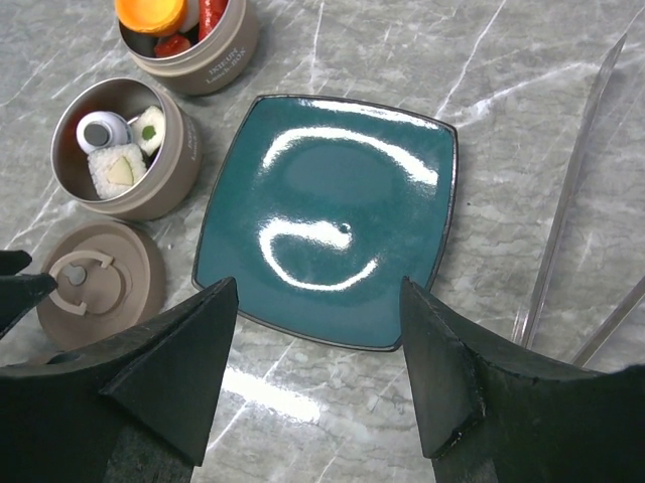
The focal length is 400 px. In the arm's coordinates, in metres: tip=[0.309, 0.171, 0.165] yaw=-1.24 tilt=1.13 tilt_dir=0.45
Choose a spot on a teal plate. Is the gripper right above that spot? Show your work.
Teal plate: at (330, 205)
Spot straight below the gripper: (370, 310)
Gap right in the picture ≈ -0.031 m
Gap up in the picture ≈ 0.080 m
Picture right, in the arm's axes = (cos(yaw), sin(yaw)) = (cos(-1.24), sin(-1.24)) = (0.325, -0.946)
Picture up, in the arm's axes = (-sin(yaw), cos(yaw)) = (0.946, 0.325)
Move = gap right × picture right + gap up × picture up = -0.031 × (0.325, -0.946) + 0.080 × (0.946, 0.325) = (0.066, 0.055) m
New position = tip + move = (0.309, 0.171) + (0.066, 0.055) = (0.375, 0.226) m
Distance to move = √(0.066² + 0.055²) = 0.086 m
Lined up (within 0.02 m)? 0.086 ≥ 0.02, so no
